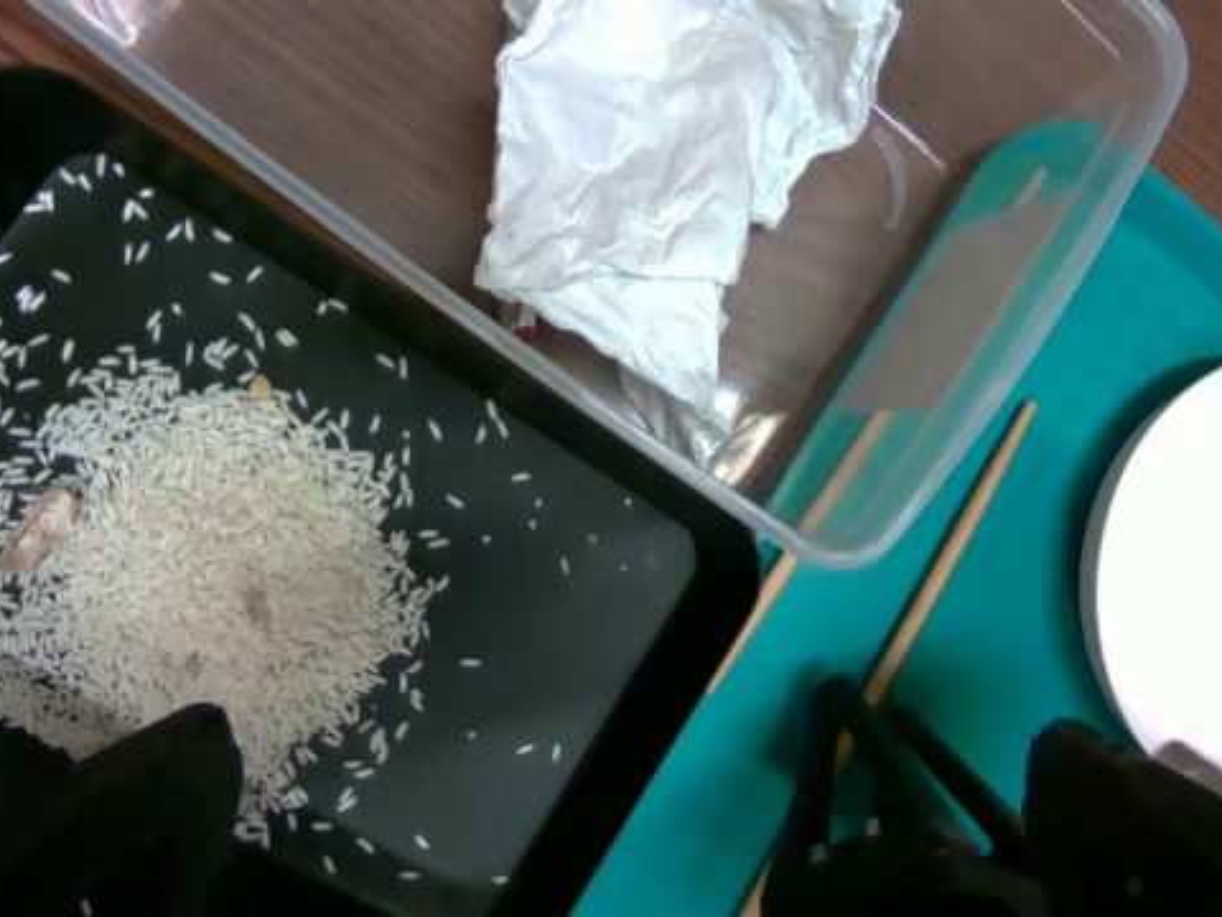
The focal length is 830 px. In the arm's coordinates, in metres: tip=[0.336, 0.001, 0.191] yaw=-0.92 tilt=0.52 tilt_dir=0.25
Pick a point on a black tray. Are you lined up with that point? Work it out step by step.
Black tray: at (596, 640)
Going straight down, the gripper lands at: (514, 566)
Offset right in the picture ≈ 0.029 m
Offset up in the picture ≈ -0.027 m
Picture right, in the arm's axes = (cos(yaw), sin(yaw)) = (cos(-0.92), sin(-0.92)) = (0.606, -0.796)
Picture up, in the arm's axes = (-sin(yaw), cos(yaw)) = (0.796, 0.606)
Move = offset right × picture right + offset up × picture up = 0.029 × (0.606, -0.796) + (-0.027) × (0.796, 0.606) = (-0.004, -0.039) m
Goal = tip + move = (0.336, 0.001) + (-0.004, -0.039) = (0.332, -0.038) m
Distance to move = √((-0.004)² + (-0.039)²) = 0.039 m
Lined up (within 0.02 m)? 0.039 ≥ 0.02, so no
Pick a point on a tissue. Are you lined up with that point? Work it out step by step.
Tissue: at (675, 100)
Going straight down, the gripper lands at: (514, 566)
Offset right in the picture ≈ 0.043 m
Offset up in the picture ≈ 0.146 m
Picture right, in the arm's axes = (cos(yaw), sin(yaw)) = (cos(-0.92), sin(-0.92)) = (0.606, -0.796)
Picture up, in the arm's axes = (-sin(yaw), cos(yaw)) = (0.796, 0.606)
Move = offset right × picture right + offset up × picture up = 0.043 × (0.606, -0.796) + 0.146 × (0.796, 0.606) = (0.142, 0.054) m
Goal = tip + move = (0.336, 0.001) + (0.142, 0.054) = (0.478, 0.055) m
Distance to move = √(0.142² + 0.054²) = 0.152 m
Lined up (within 0.02 m)? 0.152 ≥ 0.02, so no
